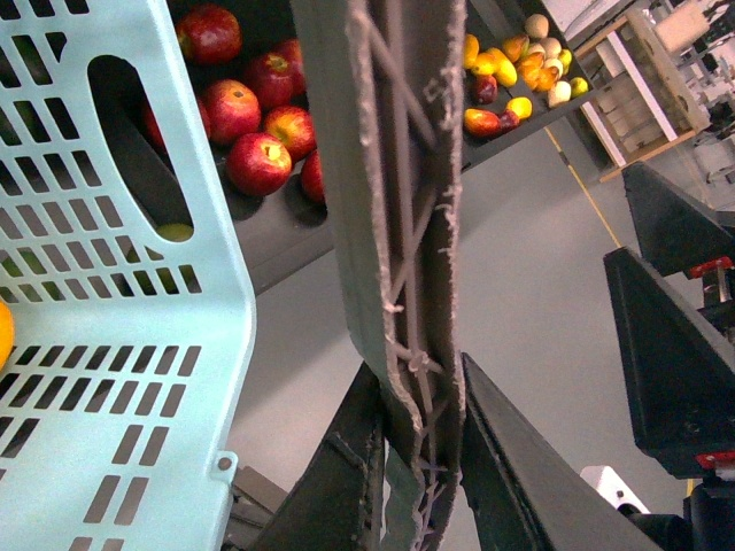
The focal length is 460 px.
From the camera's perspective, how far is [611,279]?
18.1cm

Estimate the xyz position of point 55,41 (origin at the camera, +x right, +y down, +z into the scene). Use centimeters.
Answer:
(-13.8, -10.7, 20.1)

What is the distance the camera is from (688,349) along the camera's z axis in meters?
0.160

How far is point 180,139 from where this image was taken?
0.711ft

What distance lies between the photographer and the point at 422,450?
0.082 meters

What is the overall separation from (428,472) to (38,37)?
9.26 inches

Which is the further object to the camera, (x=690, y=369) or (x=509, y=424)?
(x=690, y=369)

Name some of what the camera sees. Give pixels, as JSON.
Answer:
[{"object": "grey-brown plastic handle", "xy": [396, 206]}]

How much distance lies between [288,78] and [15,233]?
0.420 m

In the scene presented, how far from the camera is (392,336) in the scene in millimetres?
67

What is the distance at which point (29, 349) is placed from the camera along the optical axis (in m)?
0.282

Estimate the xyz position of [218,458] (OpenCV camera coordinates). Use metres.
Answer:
(-0.073, 0.086, 0.223)

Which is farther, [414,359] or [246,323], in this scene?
[246,323]

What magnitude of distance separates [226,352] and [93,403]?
0.078 metres

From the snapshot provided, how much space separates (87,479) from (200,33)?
501mm

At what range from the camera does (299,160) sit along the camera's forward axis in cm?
59.9

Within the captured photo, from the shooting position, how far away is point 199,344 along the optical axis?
0.893ft

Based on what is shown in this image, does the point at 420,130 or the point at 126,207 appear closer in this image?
the point at 420,130
